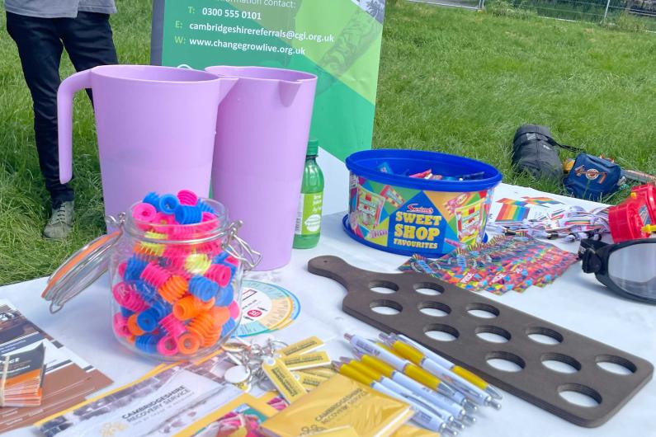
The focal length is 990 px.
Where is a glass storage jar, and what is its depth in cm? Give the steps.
Location: (165, 278)
Edge pixels: (48, 279), (257, 261)
Size in the image = sqrt((257 - 48)^2 + (279 - 261)^2) = 210 px
Actual size: about 18.3 cm
Distance = focal length * actual size / size in the image = 990 * 18.3 / 210 = 86.3 cm
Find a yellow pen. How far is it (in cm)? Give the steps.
Location: (419, 388)
Edge pixels: (355, 354), (474, 419)
Size in the image = sqrt((474 - 355)^2 + (419 - 354)^2) = 136 px
Actual size: about 11.6 cm
Distance = focal length * actual size / size in the image = 990 * 11.6 / 136 = 84.4 cm
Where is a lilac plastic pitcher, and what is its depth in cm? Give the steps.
Location: (264, 155)
Edge pixels: (261, 269), (264, 68)
Size in the image = sqrt((264 - 261)^2 + (269 - 68)^2) = 201 px
Actual size: about 21.0 cm
Distance = focal length * actual size / size in the image = 990 * 21.0 / 201 = 103.4 cm
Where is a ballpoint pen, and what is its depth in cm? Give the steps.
Location: (402, 392)
Edge pixels: (341, 357), (463, 426)
Size in the image = sqrt((463 - 341)^2 + (426 - 357)^2) = 140 px
Actual size: about 12.0 cm
Distance = focal length * actual size / size in the image = 990 * 12.0 / 140 = 84.9 cm
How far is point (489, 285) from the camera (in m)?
1.093
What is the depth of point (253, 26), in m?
1.291
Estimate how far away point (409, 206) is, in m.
1.140
